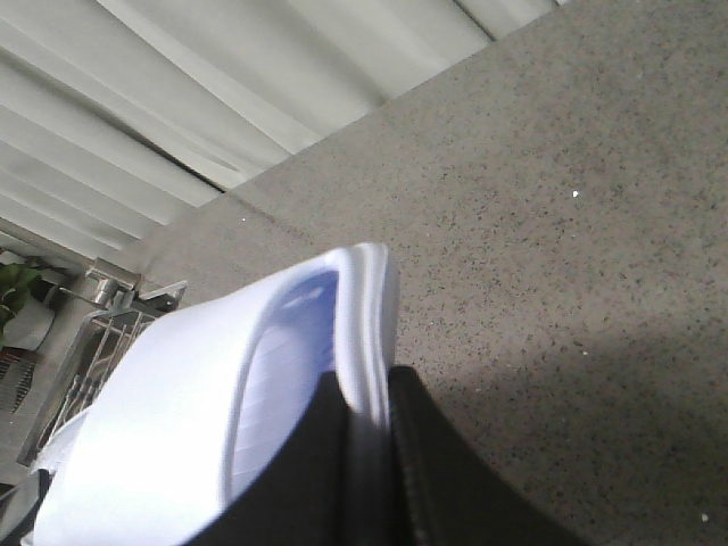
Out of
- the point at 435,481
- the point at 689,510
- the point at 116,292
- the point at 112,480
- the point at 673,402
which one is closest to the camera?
the point at 435,481

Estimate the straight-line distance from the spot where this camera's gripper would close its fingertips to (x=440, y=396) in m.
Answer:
0.299

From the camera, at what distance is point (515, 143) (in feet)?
1.556

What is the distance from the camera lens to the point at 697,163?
34.2cm

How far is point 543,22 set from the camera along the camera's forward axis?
0.528m

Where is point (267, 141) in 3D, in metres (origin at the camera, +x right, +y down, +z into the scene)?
(-0.150, -0.179, 0.831)

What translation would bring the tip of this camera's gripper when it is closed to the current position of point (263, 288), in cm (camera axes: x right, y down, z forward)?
(-3.0, -2.4, 4.0)

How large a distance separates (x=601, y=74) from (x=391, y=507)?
448 millimetres

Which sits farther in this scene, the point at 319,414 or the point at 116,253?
the point at 116,253

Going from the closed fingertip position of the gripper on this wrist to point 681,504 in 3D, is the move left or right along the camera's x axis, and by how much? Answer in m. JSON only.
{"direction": "right", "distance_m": 0.147}

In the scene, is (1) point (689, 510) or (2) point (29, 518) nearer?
(1) point (689, 510)

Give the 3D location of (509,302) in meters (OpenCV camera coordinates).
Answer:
(0.101, 0.029, 0.398)

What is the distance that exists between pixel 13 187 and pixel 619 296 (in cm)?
122.9

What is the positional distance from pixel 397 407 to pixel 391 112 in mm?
611

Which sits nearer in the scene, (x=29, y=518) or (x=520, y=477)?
(x=29, y=518)

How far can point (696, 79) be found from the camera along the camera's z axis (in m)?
0.370

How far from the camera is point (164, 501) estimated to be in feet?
0.445

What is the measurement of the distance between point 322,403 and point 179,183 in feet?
3.259

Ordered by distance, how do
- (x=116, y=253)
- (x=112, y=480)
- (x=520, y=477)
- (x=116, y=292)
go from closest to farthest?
1. (x=112, y=480)
2. (x=520, y=477)
3. (x=116, y=292)
4. (x=116, y=253)

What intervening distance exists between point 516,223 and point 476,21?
0.258 meters

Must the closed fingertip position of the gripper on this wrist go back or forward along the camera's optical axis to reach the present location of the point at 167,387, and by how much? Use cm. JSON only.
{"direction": "forward", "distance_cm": 3.7}

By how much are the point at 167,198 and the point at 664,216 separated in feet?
3.057

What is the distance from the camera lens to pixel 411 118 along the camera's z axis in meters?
0.629

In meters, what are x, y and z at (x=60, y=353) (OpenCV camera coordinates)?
(-0.721, 0.215, 1.318)

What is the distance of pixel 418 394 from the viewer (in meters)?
0.101

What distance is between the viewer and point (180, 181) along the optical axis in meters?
1.012

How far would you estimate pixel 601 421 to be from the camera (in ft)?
1.019
